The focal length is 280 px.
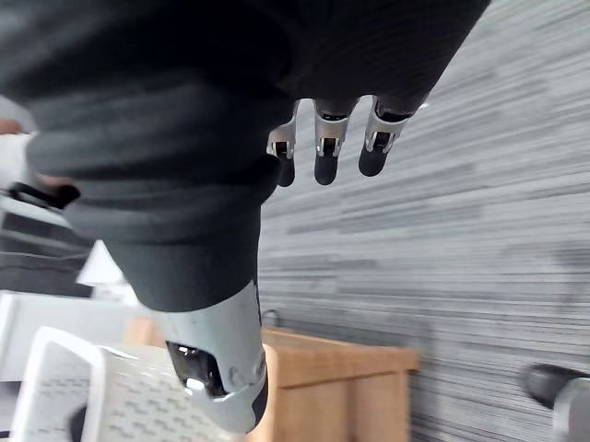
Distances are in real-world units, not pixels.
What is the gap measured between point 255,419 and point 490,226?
2.037 ft

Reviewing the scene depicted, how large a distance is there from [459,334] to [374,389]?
0.21m

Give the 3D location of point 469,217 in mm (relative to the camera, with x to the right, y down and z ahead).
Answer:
(380, -29, 579)

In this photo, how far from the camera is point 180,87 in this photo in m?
0.04

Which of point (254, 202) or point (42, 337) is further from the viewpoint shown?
point (42, 337)

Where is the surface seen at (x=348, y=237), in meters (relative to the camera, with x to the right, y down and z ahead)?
(0.172, 0.015, 0.788)

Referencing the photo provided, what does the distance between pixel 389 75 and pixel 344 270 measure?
0.72 m

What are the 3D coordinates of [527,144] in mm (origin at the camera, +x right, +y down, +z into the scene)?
(468, -171, 537)

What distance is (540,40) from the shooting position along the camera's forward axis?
563mm

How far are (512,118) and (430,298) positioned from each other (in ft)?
1.34

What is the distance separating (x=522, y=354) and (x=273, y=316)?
2.100 feet

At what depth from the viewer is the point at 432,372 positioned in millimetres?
550

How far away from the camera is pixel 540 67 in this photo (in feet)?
1.81

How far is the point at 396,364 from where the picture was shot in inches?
20.91

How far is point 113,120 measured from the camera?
44 mm

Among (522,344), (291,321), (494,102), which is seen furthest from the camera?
(291,321)

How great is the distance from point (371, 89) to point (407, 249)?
25.18 inches

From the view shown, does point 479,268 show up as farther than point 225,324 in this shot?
Yes

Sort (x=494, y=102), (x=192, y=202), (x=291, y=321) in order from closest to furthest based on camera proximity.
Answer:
(x=192, y=202)
(x=494, y=102)
(x=291, y=321)

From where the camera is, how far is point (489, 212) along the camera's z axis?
55.5 cm

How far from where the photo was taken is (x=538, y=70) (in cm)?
55.3

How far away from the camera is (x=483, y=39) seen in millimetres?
652

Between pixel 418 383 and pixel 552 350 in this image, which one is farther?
pixel 418 383
